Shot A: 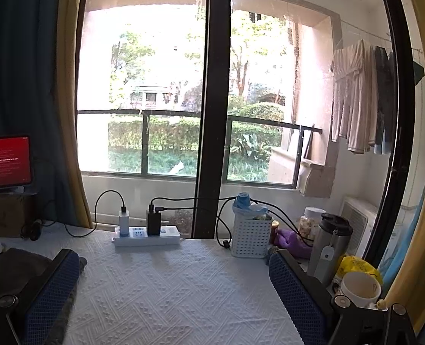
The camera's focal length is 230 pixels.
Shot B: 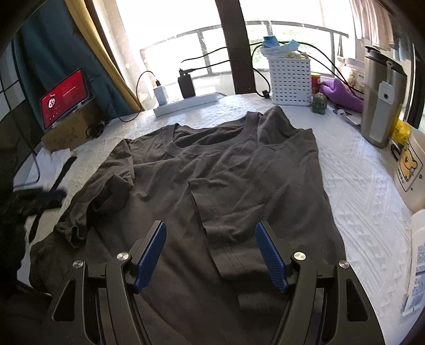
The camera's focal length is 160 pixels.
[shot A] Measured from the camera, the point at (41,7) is 385 mm away.
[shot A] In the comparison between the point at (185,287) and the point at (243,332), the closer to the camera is the point at (243,332).
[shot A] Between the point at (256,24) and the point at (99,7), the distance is 1684 mm.
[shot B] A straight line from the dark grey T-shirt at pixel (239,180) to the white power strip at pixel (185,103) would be 329 mm long.
